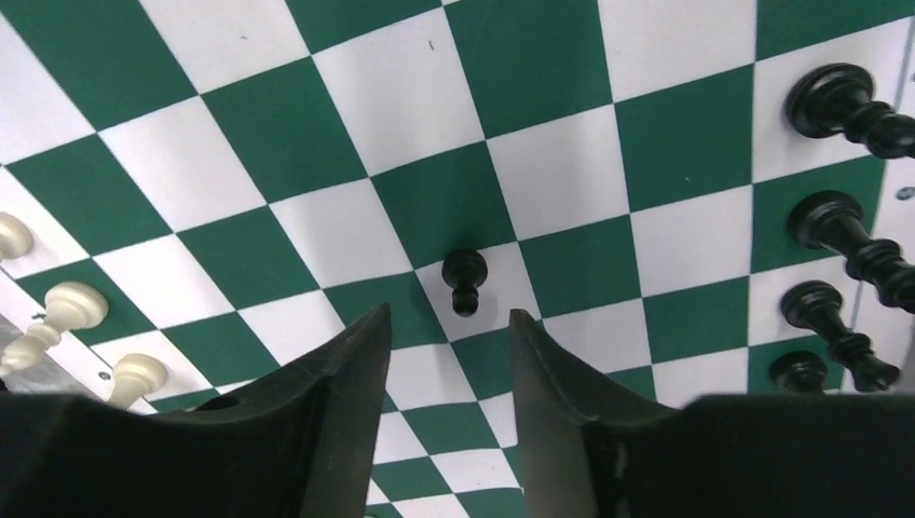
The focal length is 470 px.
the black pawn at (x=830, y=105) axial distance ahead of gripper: 0.9 in
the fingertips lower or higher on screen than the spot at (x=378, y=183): lower
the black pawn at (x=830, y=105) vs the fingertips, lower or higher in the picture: higher
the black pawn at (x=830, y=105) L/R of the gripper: right
